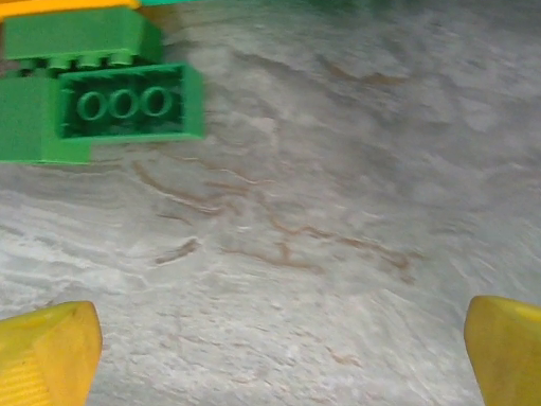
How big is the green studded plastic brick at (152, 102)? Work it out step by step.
Real size ≈ 6.7 cm
Edge pixels: (60, 108), (203, 100)
Apparent size = √((203 − 60)² + (108 − 100)²) = 143 px
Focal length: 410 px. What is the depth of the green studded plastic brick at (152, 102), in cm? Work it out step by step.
Depth = focal length × real size / apparent size = 410 × 6.7 / 143 = 19.2 cm
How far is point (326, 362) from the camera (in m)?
0.181
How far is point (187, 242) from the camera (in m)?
0.198
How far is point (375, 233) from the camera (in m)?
0.179
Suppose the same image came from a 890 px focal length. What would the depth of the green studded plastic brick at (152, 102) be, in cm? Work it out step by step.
Depth = focal length × real size / apparent size = 890 × 6.7 / 143 = 41.7 cm
